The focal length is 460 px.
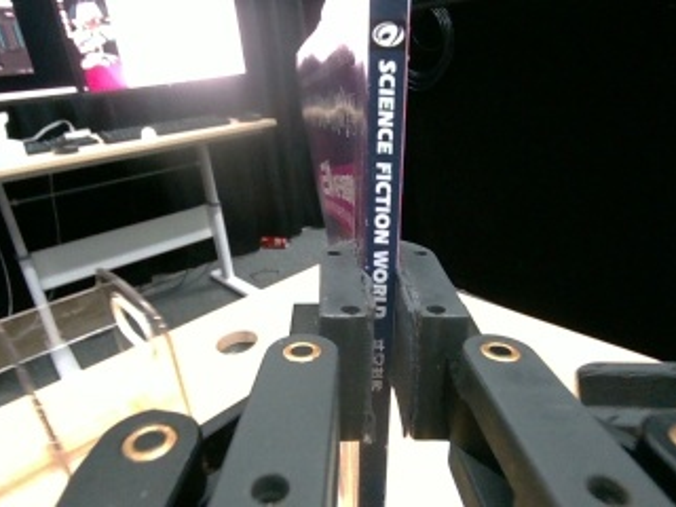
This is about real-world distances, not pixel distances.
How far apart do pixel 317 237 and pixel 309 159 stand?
0.451 m

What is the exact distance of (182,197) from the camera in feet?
6.667

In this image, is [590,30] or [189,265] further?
[189,265]

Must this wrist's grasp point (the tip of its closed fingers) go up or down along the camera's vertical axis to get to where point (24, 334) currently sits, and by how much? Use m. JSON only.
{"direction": "down", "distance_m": 0.057}

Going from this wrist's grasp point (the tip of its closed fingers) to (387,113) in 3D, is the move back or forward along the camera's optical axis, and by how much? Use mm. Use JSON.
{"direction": "back", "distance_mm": 37}

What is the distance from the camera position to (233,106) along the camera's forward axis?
223.1 cm

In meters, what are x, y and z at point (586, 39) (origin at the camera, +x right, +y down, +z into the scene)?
(0.601, -0.521, 1.118)

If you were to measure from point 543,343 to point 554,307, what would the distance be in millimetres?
1035

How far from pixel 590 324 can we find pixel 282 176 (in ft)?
5.574

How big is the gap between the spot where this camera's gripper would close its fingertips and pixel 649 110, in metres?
1.234

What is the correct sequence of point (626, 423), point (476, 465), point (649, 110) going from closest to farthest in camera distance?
1. point (476, 465)
2. point (626, 423)
3. point (649, 110)

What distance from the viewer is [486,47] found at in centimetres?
131.6

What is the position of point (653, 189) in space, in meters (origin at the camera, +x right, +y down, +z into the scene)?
(0.760, -0.156, 1.115)

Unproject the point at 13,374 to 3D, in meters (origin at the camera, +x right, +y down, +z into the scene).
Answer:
(-1.165, 0.436, 1.607)

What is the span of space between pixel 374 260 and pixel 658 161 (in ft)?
4.158

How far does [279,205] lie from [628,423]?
245.6cm

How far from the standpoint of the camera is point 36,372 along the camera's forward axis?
161.1 cm

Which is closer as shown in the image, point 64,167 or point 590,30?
point 590,30

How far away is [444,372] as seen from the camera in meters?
0.082

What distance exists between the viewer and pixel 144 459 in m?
0.054

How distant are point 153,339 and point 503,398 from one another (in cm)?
30.2

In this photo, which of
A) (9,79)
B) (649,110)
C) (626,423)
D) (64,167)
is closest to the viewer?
(626,423)

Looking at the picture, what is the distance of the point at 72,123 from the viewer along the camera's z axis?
1764 mm

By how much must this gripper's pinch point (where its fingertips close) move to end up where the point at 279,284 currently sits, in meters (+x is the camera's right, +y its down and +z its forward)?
(-0.091, 0.036, 0.539)

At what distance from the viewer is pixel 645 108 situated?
42.16 inches

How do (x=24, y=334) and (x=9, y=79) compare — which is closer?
(x=24, y=334)

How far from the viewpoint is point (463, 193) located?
4.964ft
